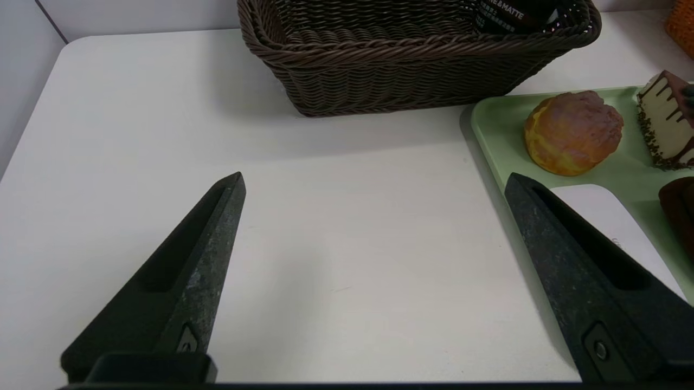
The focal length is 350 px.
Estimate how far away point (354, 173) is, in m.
0.313
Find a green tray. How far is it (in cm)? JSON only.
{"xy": [625, 174], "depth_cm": 32.0}
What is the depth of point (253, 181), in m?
0.305
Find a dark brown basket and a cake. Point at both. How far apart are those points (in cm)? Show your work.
Dark brown basket: pixel (362, 56), depth: about 25.2 cm
Cake: pixel (666, 95), depth: about 32.7 cm
Gap in the image plane: about 29.0 cm
Depth gap = 32.7 - 25.2 = 7.5 cm
Total distance = sqrt(gap in the image plane^2 + depth gap^2) = sqrt(29.0^2 + 7.5^2) = 30.0 cm
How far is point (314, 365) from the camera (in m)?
0.229
